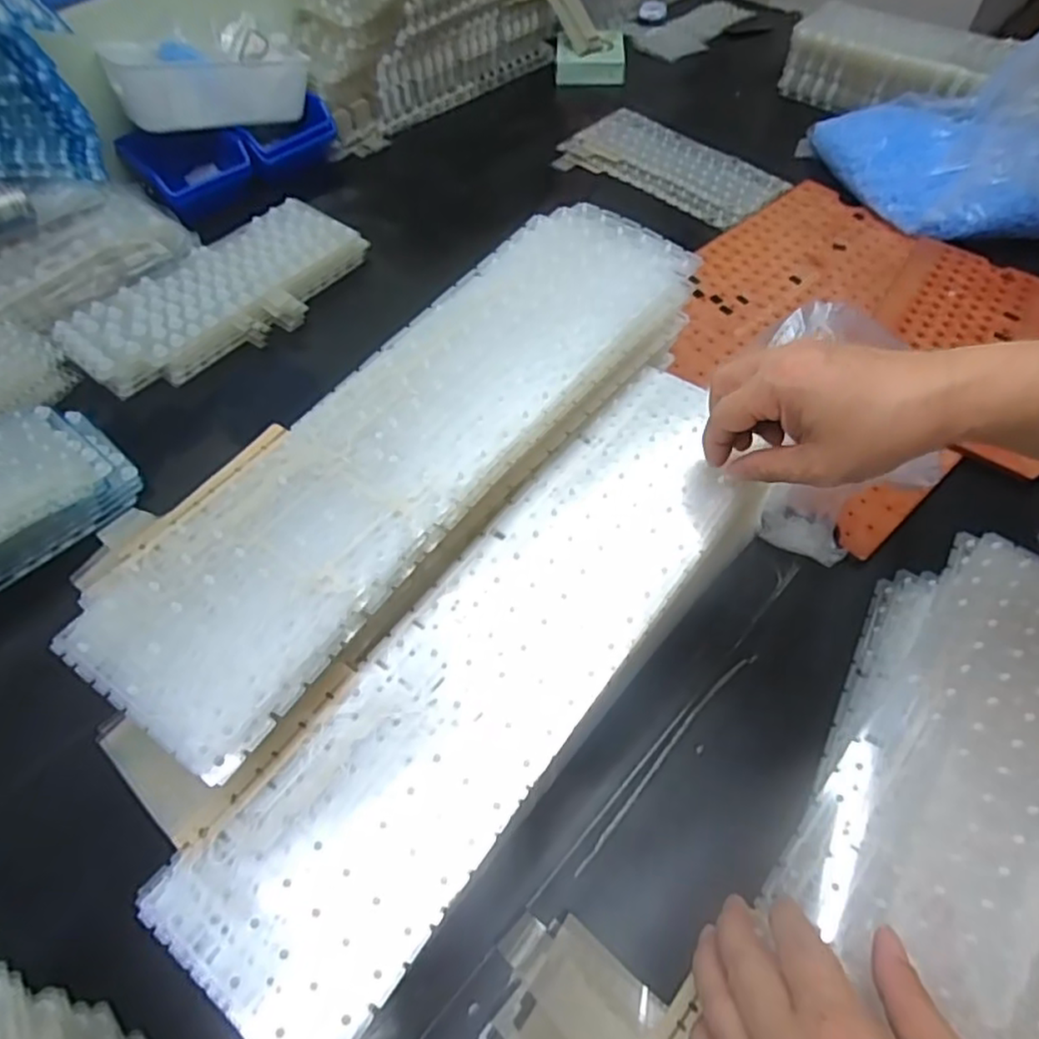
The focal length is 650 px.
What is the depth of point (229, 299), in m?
0.67
